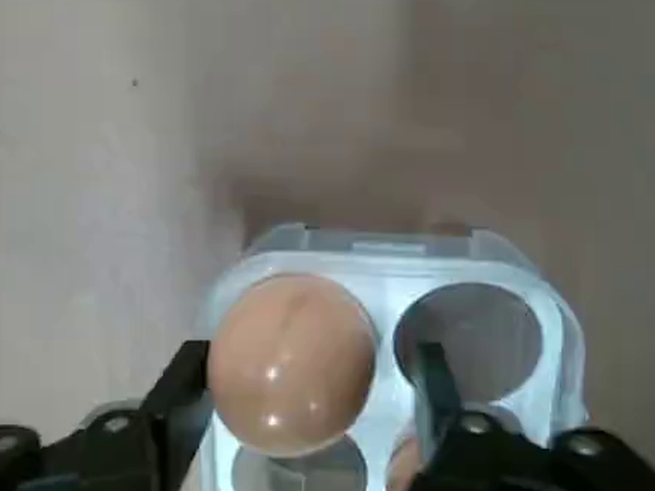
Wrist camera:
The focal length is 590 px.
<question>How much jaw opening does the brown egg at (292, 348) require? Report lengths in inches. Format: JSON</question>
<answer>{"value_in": 1.5}</answer>
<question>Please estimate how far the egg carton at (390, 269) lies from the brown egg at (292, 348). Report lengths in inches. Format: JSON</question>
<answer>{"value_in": 1.3}</answer>
